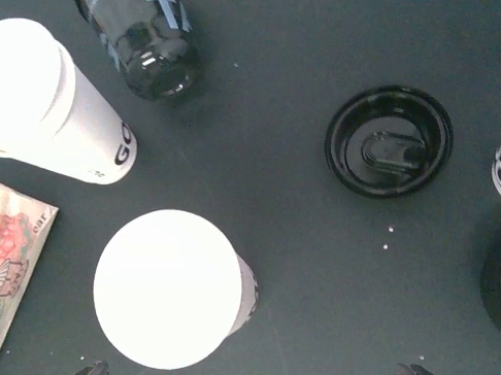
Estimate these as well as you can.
- How far off is the black lid at pixel <390, 136> from whoever took this picture? Measure in cm.
= 31.3
- Depth estimate for the cup at pixel <19, 100>, please. Measure in cm.
= 24.7
- Please work out how wide the black lid at pixel <390, 136> is. Measure in cm.
= 8.6
